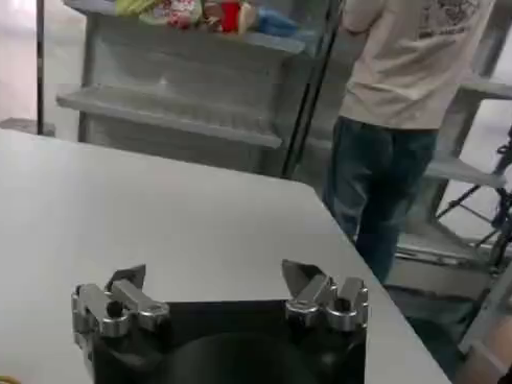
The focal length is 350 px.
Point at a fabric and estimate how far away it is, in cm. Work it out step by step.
Position in the image: (382, 157)
Edges: (324, 191), (409, 205)
Apparent size = √((409 - 324)² + (205 - 191)²) = 86 px
Real size ≈ 30.0 cm
Distance = focal length × real size / apparent size = 350 × 30.0 / 86 = 122.1 cm
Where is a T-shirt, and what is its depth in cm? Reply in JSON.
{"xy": [412, 64], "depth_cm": 101.4}
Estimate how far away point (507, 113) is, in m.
1.68
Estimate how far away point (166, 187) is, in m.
0.57
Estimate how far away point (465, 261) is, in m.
1.52
